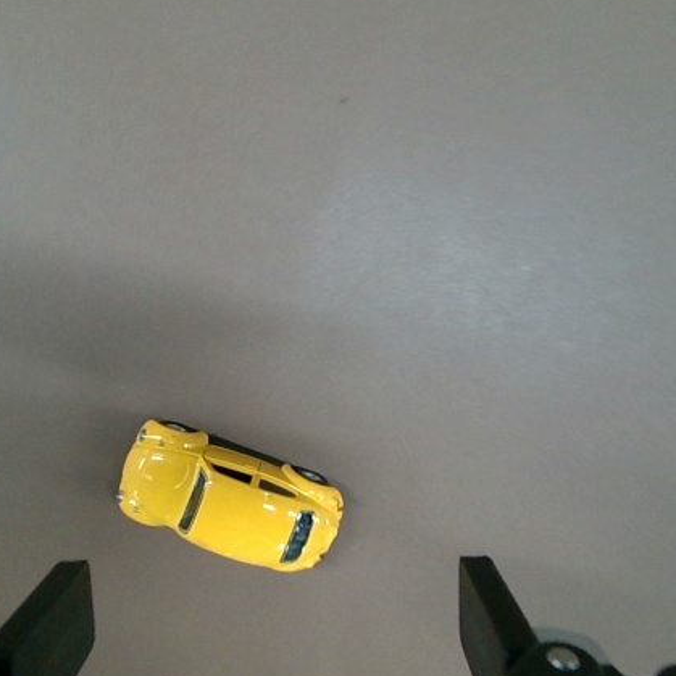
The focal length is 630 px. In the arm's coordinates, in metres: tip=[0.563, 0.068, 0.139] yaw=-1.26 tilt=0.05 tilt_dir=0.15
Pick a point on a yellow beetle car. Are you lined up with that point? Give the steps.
Yellow beetle car: pixel (244, 505)
Spot straight below the gripper: (291, 442)
Error right in the picture ~ -0.019 m
Error up in the picture ~ -0.018 m
Picture right, in the arm's axes = (cos(yaw), sin(yaw)) = (cos(-1.26), sin(-1.26)) = (0.306, -0.952)
Picture up, in the arm's axes = (-sin(yaw), cos(yaw)) = (0.952, 0.306)
Move = error right * picture right + error up * picture up = -0.019 * (0.306, -0.952) + (-0.018) * (0.952, 0.306) = (-0.023, 0.013) m
Target = tip + move = (0.563, 0.068) + (-0.023, 0.013) = (0.540, 0.081) m
Length of the move = sqrt((-0.023)**2 + 0.013**2) = 0.026 m
Lined up (within 0.02 m)? 0.026 >= 0.02, so no
